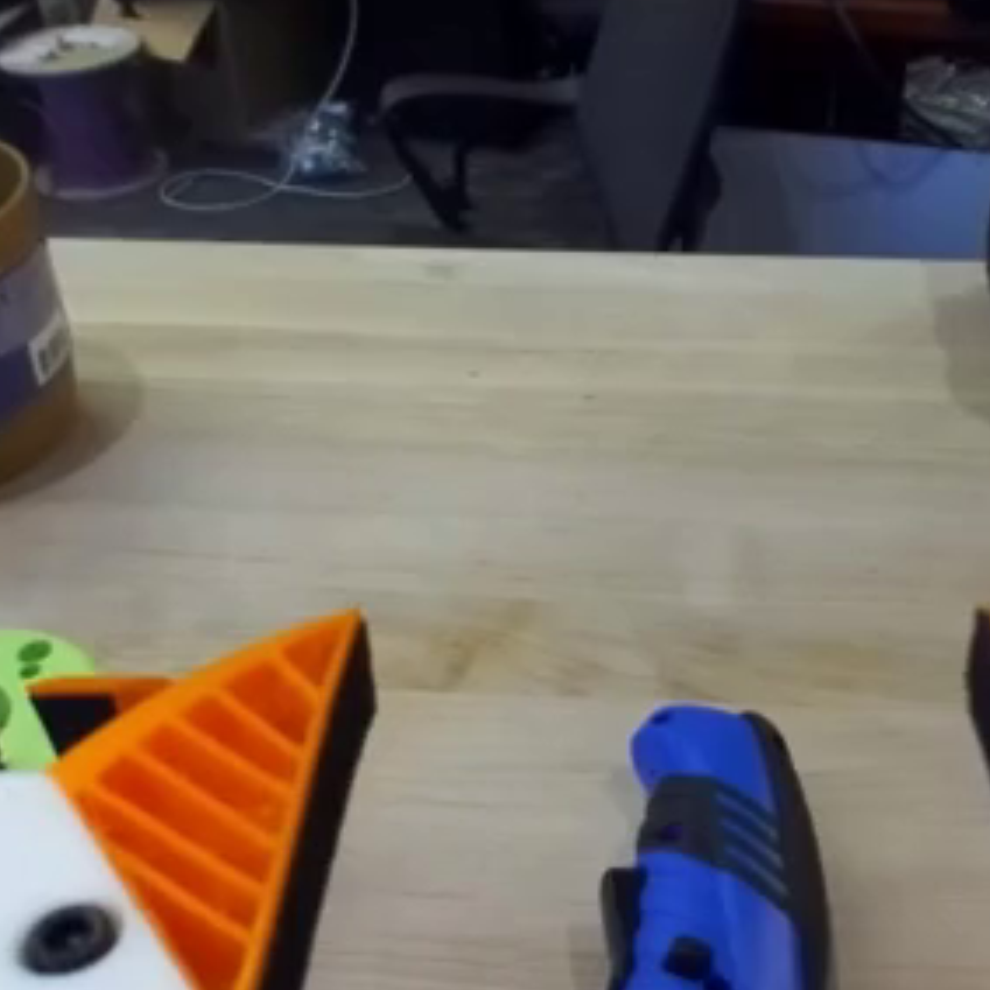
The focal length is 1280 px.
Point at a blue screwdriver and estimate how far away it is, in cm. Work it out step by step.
Position in the image: (722, 911)
Endpoints: (610, 974), (830, 974)
Span in pixels = 830 - 610 = 220 px
Physical span ≈ 5.1 cm
Depth = focal length * physical span / span in pixels = 1280 * 5.1 / 220 = 29.7 cm
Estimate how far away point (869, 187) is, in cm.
136.4
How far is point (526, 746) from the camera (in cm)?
38.4
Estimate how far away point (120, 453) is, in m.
0.503
